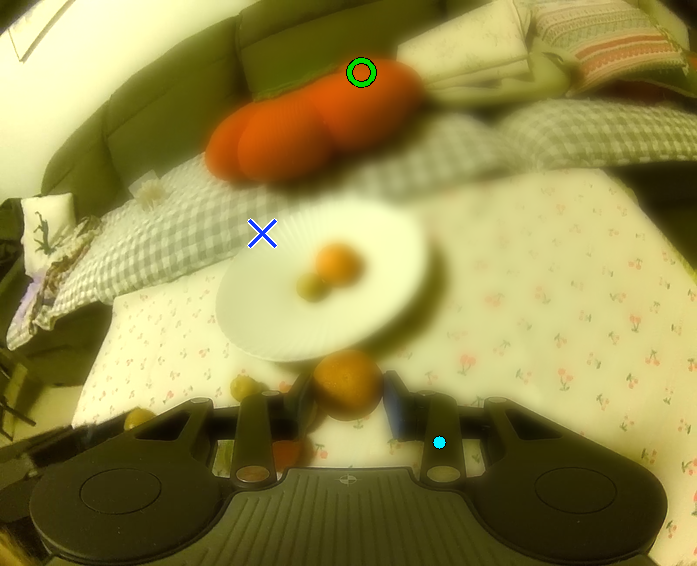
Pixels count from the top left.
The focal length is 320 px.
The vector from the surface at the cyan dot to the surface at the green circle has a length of 17.3 inches.
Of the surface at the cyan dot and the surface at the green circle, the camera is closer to the surface at the cyan dot.
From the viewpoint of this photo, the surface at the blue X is 14.2 inches away.
